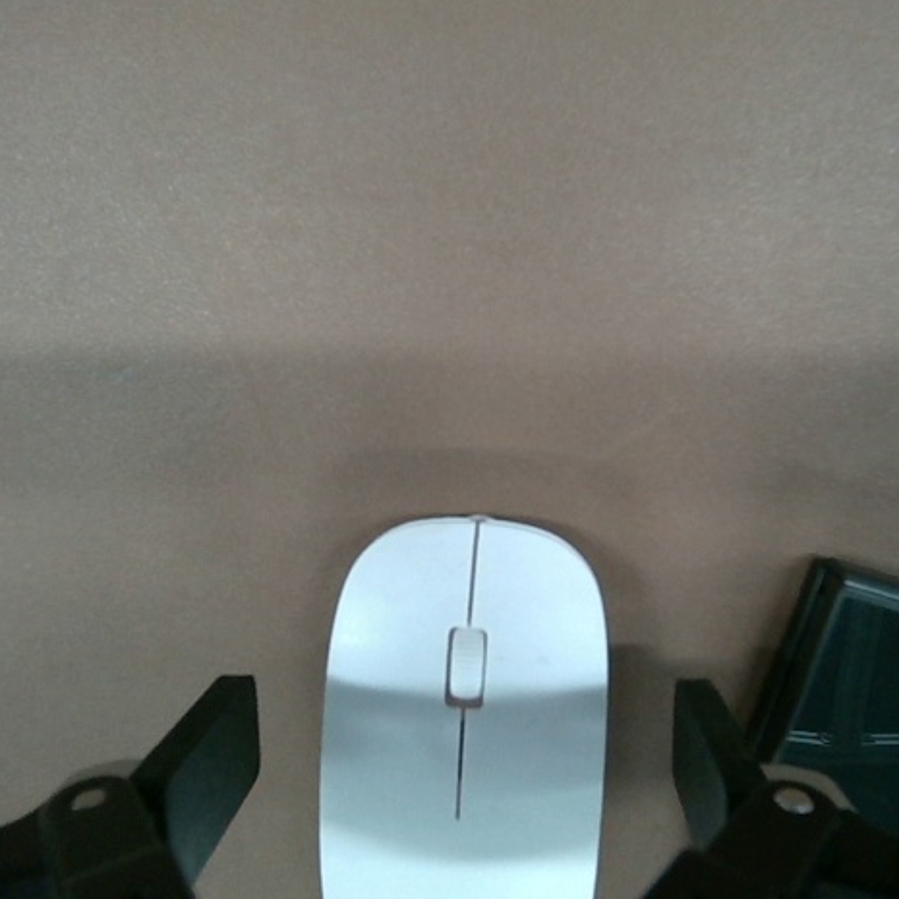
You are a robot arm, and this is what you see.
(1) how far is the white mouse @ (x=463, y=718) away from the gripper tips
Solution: 0.022 m
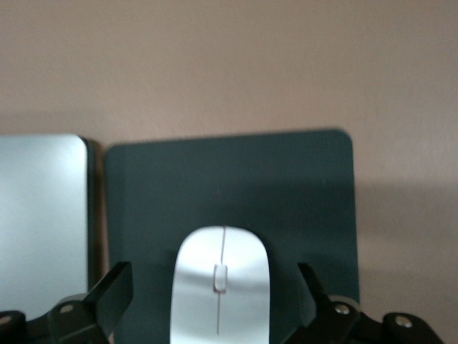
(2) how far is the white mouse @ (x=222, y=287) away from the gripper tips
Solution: 0.011 m
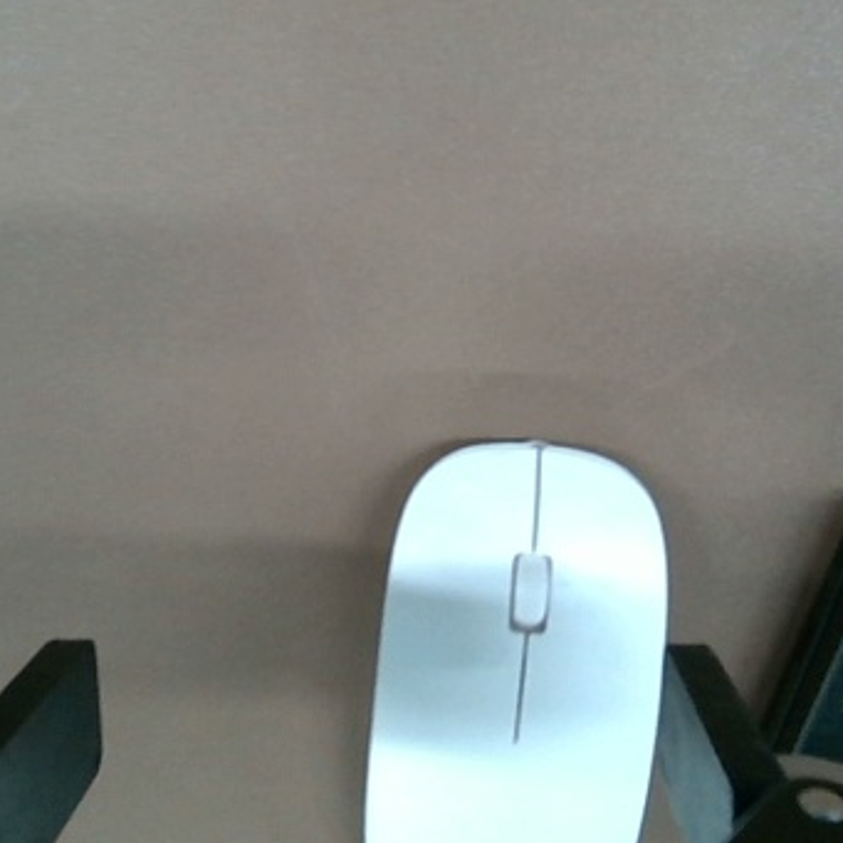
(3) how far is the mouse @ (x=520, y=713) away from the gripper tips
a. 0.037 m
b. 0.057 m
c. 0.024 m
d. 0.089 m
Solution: a. 0.037 m
